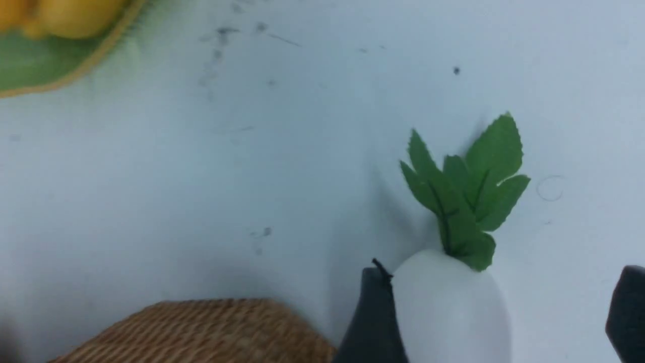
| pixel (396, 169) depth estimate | 0.21 m |
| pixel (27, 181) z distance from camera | 0.30 m |
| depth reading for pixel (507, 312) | 0.19 m |
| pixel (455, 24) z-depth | 0.19 m |
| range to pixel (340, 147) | 0.22 m |
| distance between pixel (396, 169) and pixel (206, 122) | 0.11 m |
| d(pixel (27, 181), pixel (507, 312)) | 0.30 m |
